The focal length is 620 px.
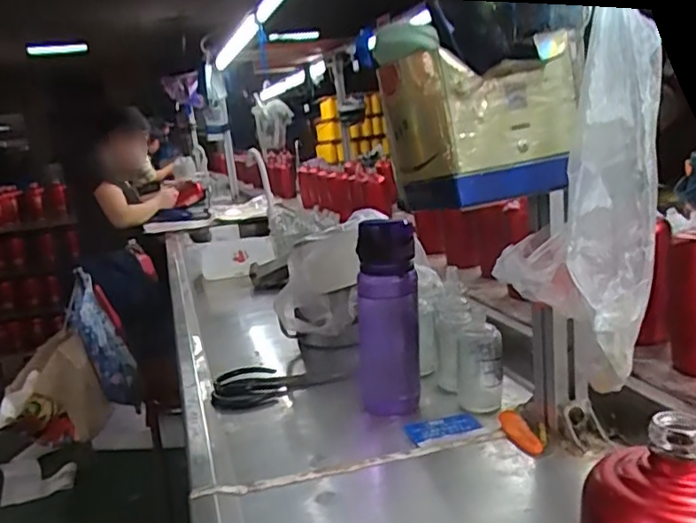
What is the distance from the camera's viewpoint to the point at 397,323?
73.7 cm

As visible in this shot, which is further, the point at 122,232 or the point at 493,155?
the point at 122,232

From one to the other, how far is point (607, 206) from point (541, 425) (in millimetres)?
301

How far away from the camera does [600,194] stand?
0.491 metres

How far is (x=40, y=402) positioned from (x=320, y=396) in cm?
83.0

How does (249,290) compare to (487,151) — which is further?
(249,290)

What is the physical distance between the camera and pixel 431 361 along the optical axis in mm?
864

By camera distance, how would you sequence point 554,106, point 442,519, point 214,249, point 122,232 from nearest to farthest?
point 554,106 → point 442,519 → point 214,249 → point 122,232

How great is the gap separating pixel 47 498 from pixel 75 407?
0.726 m

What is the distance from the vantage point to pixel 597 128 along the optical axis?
486 millimetres

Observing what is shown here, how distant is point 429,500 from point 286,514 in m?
0.185

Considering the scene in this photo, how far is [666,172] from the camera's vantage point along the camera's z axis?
1.468 metres

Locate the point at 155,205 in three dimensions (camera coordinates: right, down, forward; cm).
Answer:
(-76.5, -22.3, 248.0)

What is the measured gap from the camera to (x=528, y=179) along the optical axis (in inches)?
22.37

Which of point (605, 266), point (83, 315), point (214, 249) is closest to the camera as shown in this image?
point (605, 266)

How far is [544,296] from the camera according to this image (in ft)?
1.923

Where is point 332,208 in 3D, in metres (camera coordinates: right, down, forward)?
(-0.048, -0.162, 1.924)

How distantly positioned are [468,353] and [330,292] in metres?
0.267

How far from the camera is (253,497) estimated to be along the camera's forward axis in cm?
59.5

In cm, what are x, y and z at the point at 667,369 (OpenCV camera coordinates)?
(38.4, 13.0, 75.2)

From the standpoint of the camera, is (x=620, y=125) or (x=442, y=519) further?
(x=442, y=519)

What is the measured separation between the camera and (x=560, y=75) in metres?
0.558

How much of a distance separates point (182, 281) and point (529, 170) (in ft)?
3.481
